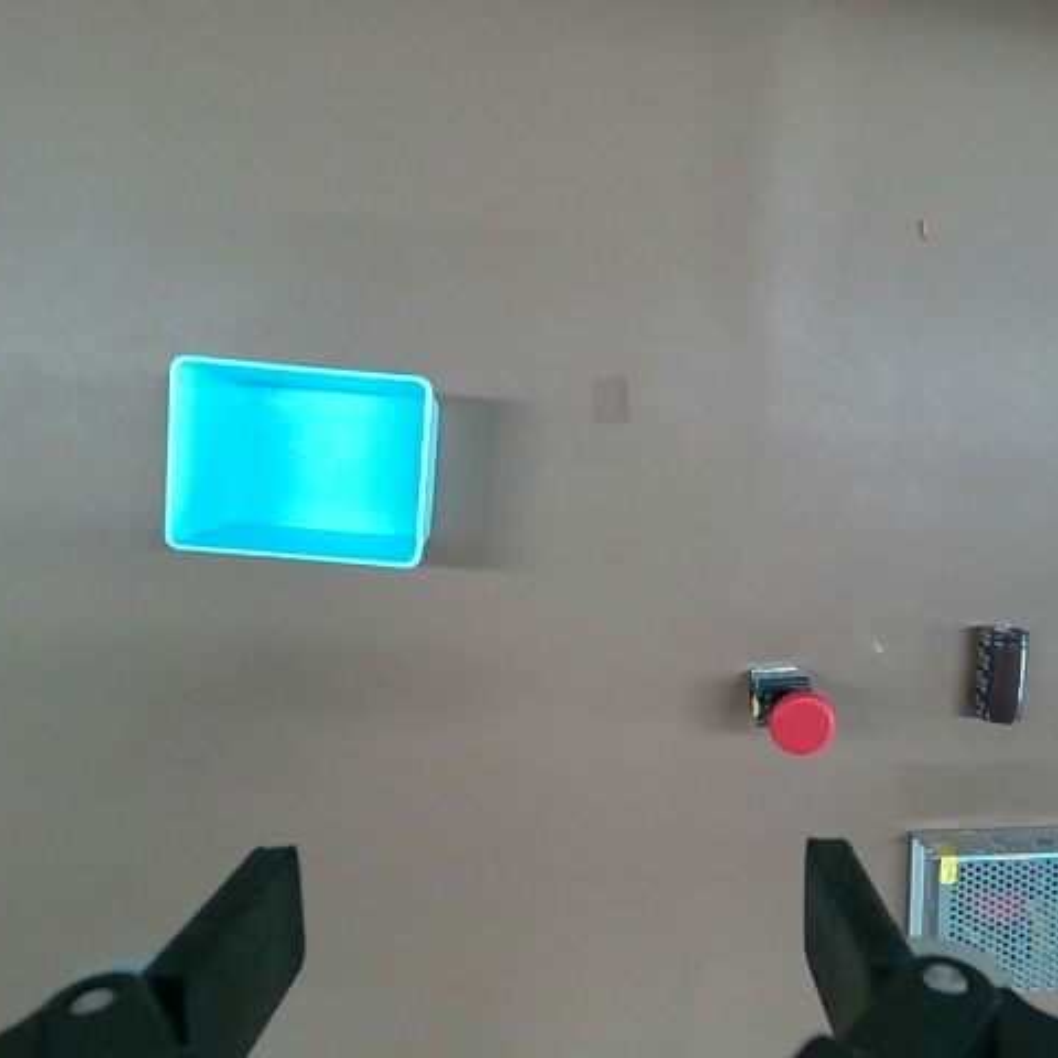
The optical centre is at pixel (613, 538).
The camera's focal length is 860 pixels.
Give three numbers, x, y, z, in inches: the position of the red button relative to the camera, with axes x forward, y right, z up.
(19.8, 4.3, -4.3)
